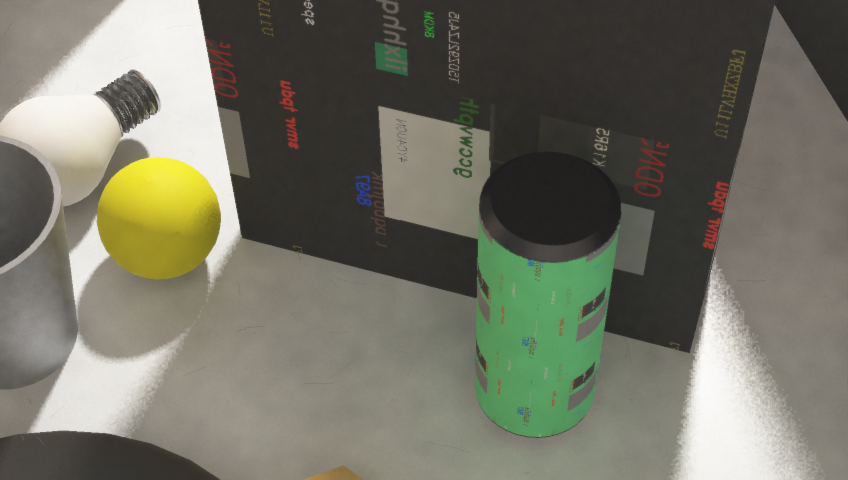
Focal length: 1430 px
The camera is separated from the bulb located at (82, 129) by twenty-seven inches.
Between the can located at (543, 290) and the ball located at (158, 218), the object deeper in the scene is the ball.
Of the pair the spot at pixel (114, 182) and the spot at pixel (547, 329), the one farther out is the spot at pixel (114, 182).
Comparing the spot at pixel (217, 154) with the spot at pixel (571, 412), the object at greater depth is the spot at pixel (217, 154).
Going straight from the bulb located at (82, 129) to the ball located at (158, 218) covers three inches.
